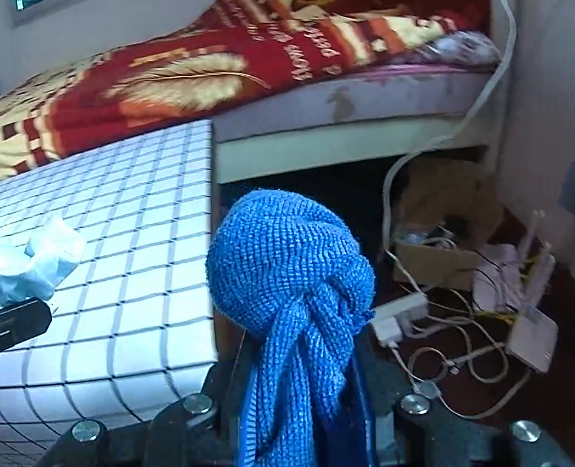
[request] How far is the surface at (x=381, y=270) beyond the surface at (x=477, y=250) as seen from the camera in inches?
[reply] approx. 4.9 inches
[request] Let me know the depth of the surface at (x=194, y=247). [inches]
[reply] approx. 13.7 inches
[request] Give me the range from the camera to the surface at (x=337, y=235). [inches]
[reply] approx. 4.1 inches
